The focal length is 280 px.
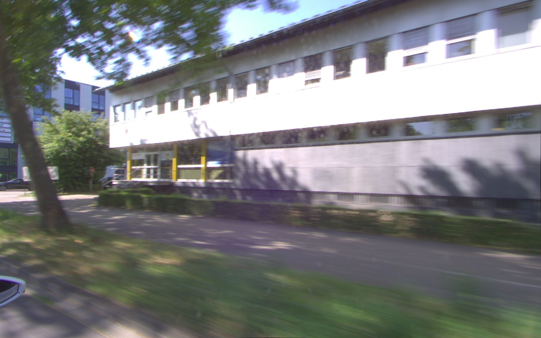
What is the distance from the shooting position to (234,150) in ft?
56.9

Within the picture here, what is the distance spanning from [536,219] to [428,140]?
13.9 ft

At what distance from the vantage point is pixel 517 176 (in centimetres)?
969

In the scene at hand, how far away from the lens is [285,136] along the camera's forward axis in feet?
50.5

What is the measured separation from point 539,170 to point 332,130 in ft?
25.0

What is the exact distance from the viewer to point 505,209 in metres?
10.1

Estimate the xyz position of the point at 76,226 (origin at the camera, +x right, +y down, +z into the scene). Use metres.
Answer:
(-4.68, 1.21, 6.67)

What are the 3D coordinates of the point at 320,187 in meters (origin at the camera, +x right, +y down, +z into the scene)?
(2.45, 0.65, 13.75)

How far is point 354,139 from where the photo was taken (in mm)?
15907

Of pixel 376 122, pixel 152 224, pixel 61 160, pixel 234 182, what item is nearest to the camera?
pixel 152 224

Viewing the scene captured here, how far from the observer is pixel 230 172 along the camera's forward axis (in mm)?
18867

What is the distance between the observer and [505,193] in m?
9.87

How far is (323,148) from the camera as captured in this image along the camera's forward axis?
13.7 m

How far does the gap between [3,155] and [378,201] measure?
2316 inches

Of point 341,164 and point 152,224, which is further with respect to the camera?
point 341,164

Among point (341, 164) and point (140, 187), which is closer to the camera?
point (341, 164)

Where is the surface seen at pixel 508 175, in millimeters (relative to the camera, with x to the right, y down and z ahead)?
(8443, 40, 9836)

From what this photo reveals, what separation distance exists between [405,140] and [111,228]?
11324 mm

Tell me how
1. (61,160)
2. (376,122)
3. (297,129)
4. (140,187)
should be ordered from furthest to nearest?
1. (61,160)
2. (140,187)
3. (297,129)
4. (376,122)

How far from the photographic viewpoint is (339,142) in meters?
13.3

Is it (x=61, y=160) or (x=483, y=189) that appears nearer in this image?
(x=483, y=189)

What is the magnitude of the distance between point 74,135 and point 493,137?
30817 millimetres

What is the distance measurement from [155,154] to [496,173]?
23.2 m
